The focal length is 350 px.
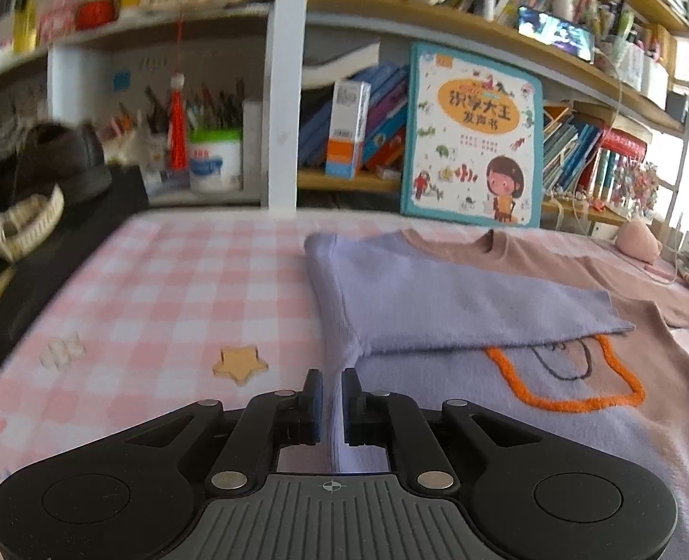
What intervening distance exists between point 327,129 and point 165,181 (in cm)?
28.4

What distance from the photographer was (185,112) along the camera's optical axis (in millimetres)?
528

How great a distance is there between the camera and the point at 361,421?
0.306ft

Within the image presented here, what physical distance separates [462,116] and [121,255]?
1.653ft

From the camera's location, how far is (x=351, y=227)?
17.53 inches

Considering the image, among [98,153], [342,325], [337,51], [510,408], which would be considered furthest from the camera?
[337,51]

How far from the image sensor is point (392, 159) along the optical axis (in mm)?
551

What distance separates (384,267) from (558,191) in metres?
0.52

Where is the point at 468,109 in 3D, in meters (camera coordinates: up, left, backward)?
(0.266, -0.195, -0.483)

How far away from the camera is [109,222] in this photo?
359 mm

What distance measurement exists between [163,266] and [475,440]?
0.33 meters

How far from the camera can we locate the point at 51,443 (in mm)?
131

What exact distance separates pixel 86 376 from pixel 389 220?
40.5 centimetres

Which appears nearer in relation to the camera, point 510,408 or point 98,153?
point 510,408

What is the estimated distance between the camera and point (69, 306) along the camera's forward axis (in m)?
0.24

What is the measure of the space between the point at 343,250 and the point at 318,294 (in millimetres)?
69

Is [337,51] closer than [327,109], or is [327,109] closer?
[327,109]

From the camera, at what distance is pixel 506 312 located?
28.5cm

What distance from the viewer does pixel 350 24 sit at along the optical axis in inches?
18.86

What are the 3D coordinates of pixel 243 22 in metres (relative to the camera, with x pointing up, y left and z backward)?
(0.426, 0.162, -0.452)

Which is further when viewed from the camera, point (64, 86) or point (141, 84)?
point (141, 84)

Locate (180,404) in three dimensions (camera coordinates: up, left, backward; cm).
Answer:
(-7.1, 9.4, -17.9)

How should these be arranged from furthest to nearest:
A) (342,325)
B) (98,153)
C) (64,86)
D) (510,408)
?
(64,86) > (98,153) > (342,325) > (510,408)
